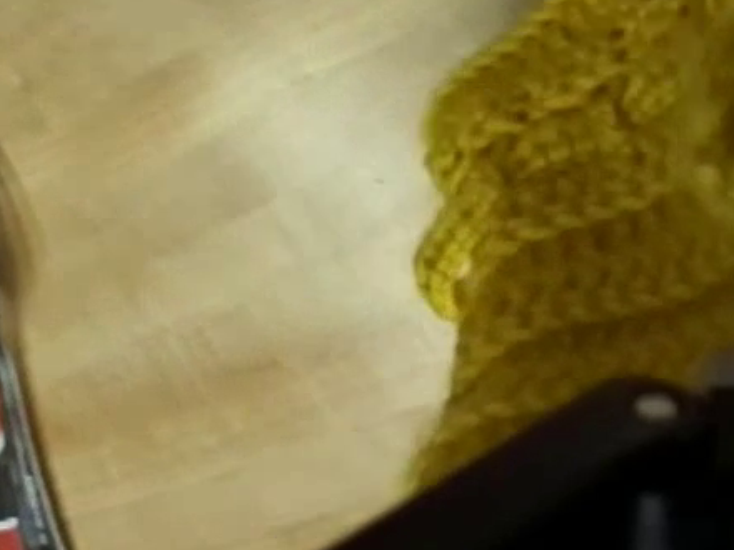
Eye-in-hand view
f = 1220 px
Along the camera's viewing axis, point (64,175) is 42.8 cm out.
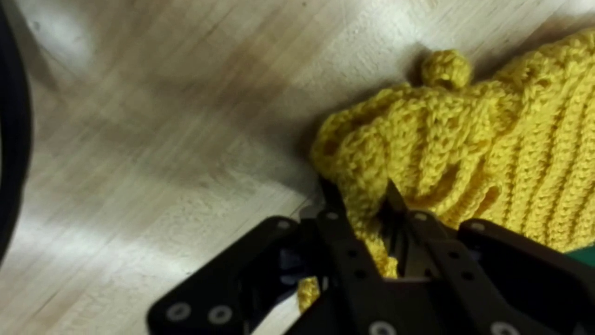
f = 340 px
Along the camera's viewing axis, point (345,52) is 14.6 cm out.
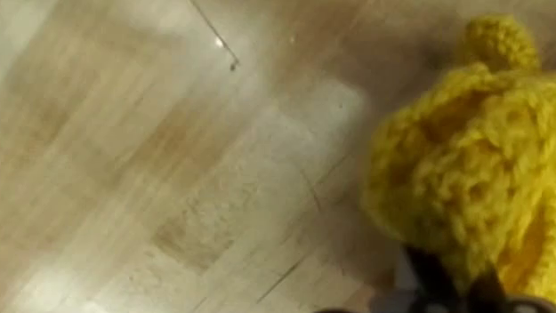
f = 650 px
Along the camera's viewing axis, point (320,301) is 27.1 cm out.
